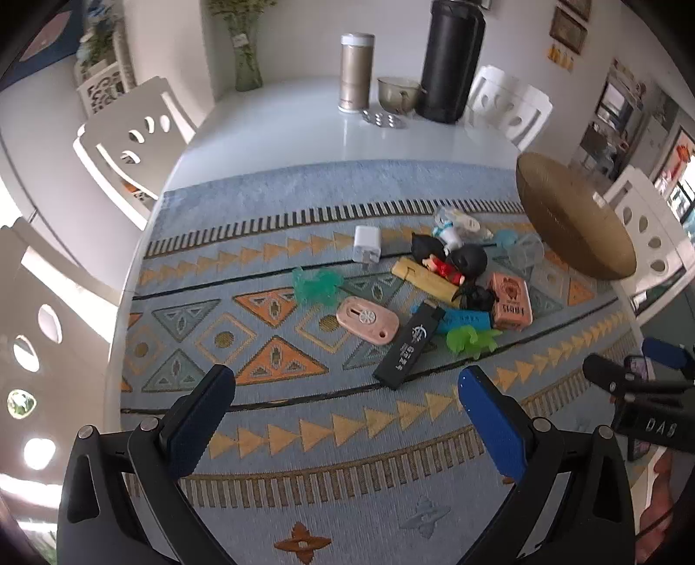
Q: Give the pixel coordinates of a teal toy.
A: (314, 285)
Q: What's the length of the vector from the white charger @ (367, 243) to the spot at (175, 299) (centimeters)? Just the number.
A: 21.0
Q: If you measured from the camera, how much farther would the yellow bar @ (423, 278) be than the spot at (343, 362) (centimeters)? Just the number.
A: 3.4
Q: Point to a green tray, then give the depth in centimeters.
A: not visible
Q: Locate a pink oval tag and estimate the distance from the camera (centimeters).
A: (367, 320), 23.0cm
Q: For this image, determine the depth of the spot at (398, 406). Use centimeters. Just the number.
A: 20.2
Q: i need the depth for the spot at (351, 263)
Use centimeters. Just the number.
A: 27.6
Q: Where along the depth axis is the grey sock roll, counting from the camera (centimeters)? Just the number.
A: no grey sock roll in view
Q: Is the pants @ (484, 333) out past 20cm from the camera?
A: not in the image
